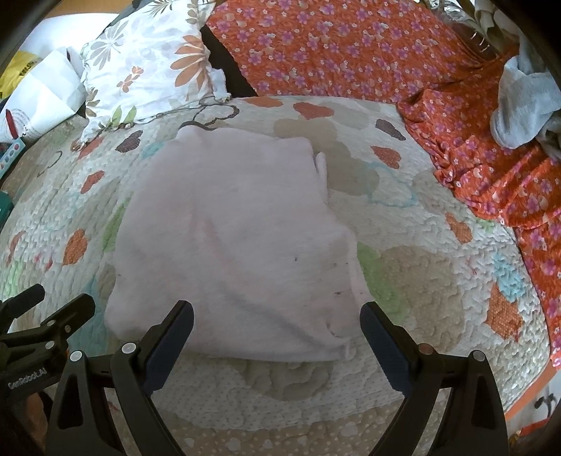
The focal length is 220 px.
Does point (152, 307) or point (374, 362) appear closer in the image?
point (152, 307)

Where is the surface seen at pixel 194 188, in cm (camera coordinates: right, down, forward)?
(-7.6, -4.8, 18.2)

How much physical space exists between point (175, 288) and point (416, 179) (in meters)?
0.365

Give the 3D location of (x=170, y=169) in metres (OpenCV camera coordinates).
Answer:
(-0.107, -0.072, 0.188)

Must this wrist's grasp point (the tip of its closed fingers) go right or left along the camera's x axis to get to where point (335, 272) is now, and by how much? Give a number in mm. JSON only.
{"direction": "right", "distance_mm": 42}

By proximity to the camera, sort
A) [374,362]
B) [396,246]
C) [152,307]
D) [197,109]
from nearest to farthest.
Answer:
[152,307] < [374,362] < [396,246] < [197,109]

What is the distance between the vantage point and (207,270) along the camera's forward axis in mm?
144

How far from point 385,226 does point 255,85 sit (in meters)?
0.495

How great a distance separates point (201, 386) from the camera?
13.2 cm

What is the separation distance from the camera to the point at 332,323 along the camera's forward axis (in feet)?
0.444

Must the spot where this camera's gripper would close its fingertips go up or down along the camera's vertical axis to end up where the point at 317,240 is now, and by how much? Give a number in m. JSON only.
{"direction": "up", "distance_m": 0.038}

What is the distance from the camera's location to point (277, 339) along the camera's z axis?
130mm

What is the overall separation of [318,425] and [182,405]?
0.348ft

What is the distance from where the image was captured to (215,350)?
0.124 m

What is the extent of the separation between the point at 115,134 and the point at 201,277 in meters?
0.510

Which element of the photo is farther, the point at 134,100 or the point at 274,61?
the point at 274,61

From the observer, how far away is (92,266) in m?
0.187

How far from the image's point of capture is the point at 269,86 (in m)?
0.467

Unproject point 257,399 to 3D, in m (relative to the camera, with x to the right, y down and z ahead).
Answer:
(-0.015, 0.119, 0.130)

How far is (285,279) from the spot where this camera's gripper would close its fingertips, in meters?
0.028

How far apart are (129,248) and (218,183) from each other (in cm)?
10.2

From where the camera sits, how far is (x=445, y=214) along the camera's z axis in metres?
0.252

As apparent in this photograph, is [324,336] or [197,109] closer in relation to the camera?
[324,336]

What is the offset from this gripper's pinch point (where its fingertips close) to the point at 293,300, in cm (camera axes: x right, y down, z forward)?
(1.0, 0.4, 1.5)

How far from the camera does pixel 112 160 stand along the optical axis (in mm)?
319

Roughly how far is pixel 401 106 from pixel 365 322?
615 mm

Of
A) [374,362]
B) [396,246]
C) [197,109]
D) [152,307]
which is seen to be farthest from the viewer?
[197,109]
